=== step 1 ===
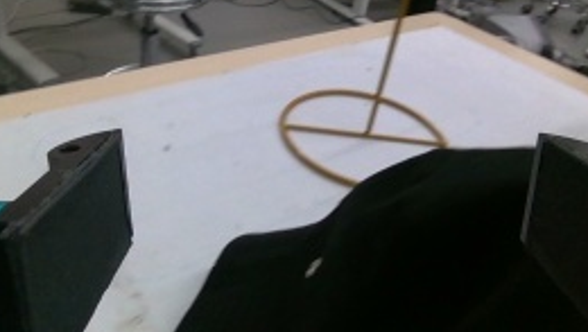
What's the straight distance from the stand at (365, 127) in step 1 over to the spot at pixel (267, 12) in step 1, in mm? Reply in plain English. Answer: Best guess: 2052 millimetres.
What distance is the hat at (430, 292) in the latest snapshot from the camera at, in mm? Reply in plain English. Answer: Looks like 152 millimetres.
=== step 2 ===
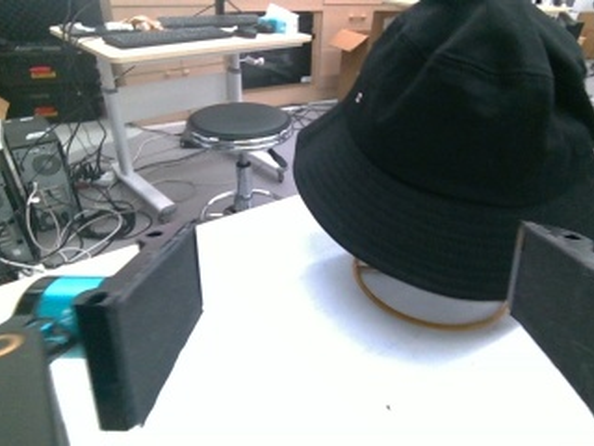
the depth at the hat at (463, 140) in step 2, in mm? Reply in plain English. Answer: The hat at (463, 140) in step 2 sits about 259 millimetres away.
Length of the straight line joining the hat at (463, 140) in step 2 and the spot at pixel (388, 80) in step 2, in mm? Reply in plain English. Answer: Around 72 millimetres.
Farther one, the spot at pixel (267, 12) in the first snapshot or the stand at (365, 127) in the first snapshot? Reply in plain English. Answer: the spot at pixel (267, 12) in the first snapshot
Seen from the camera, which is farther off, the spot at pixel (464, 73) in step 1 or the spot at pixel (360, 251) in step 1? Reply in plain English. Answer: The spot at pixel (464, 73) in step 1 is more distant.
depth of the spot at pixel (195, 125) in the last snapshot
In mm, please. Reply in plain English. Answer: Estimated at 1158 millimetres.
